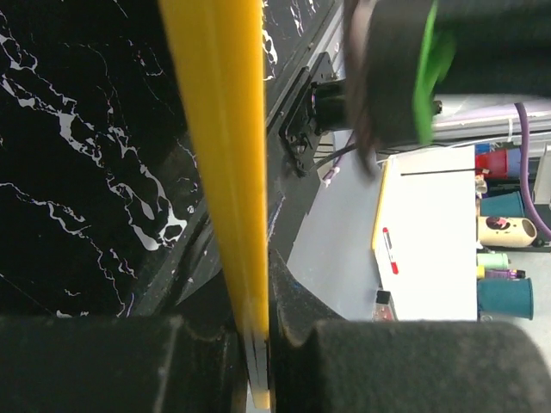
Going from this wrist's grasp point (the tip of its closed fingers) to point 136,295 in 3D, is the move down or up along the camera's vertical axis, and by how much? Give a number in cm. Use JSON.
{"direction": "down", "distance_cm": 3.7}

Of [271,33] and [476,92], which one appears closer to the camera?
[476,92]

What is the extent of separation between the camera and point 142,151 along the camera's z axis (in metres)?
0.238

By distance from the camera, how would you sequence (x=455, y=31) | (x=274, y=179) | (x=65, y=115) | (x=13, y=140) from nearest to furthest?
(x=455, y=31) < (x=13, y=140) < (x=65, y=115) < (x=274, y=179)

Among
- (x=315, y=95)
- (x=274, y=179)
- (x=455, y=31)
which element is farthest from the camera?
(x=315, y=95)

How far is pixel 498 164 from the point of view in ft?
10.790

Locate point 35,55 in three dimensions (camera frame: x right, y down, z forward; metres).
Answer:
(-0.118, -0.075, 0.178)

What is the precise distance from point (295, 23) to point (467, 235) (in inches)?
110.83

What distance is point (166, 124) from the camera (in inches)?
10.16

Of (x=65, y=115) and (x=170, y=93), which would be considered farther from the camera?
(x=170, y=93)

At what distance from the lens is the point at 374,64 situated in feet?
0.257

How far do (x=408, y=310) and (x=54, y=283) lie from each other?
0.943 meters

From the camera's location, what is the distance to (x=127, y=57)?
0.749 feet

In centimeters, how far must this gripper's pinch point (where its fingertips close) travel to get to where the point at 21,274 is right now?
11.5

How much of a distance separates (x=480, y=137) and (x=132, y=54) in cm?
69.3

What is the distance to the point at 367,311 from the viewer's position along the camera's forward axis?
0.727 meters

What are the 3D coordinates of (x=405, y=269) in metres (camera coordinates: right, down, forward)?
(0.332, 0.163, 0.966)

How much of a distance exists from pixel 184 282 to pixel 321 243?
0.277 meters

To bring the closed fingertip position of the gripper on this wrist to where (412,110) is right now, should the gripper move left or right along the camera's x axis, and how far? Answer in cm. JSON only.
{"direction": "right", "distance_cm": 3.9}

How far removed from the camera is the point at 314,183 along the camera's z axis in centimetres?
49.5

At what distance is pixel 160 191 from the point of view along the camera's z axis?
0.824ft

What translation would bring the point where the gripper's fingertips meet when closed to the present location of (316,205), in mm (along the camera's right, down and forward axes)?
(62, -21, 353)

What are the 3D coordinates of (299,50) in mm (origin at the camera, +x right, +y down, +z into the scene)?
(29, -194, 465)

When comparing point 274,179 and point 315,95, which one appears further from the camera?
point 315,95

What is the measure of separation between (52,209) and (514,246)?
129.83 inches

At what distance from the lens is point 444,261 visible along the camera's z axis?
9.005ft

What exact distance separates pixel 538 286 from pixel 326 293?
2757mm
